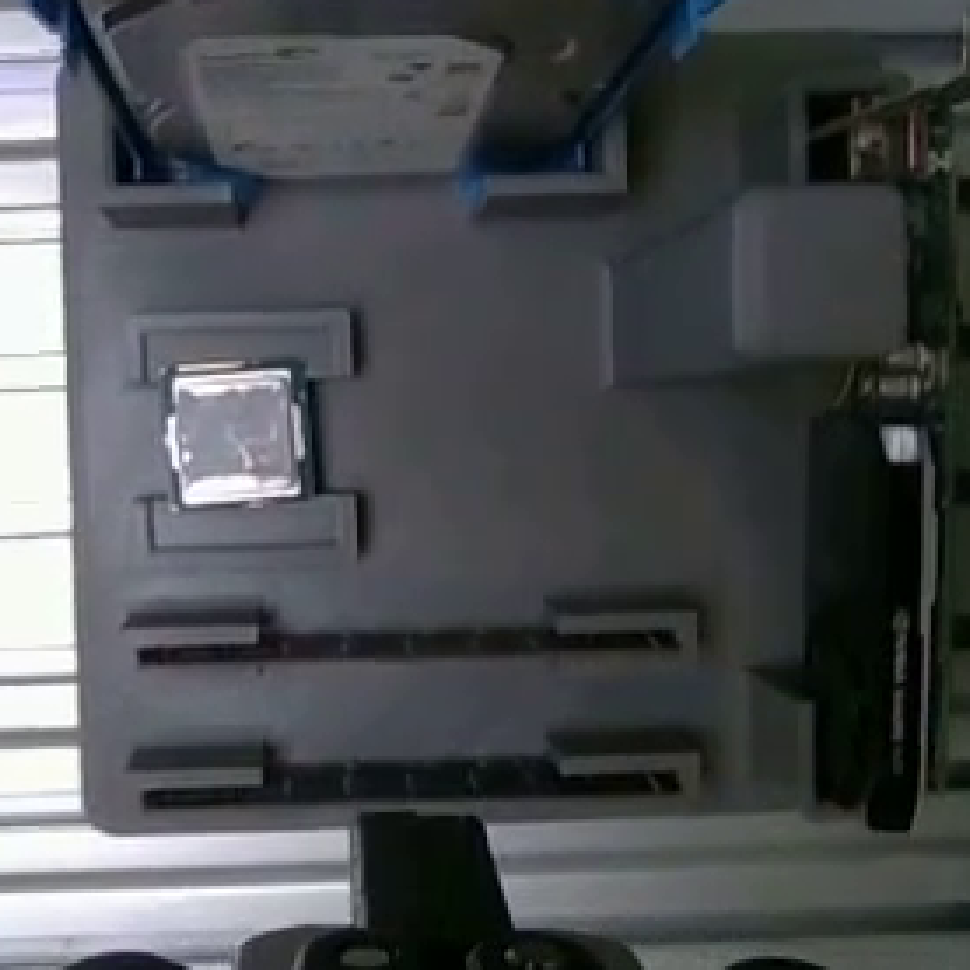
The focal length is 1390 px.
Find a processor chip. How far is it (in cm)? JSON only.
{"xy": [236, 421], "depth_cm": 35.1}
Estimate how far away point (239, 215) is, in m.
0.347
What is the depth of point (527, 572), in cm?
36.4
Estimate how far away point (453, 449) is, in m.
0.362
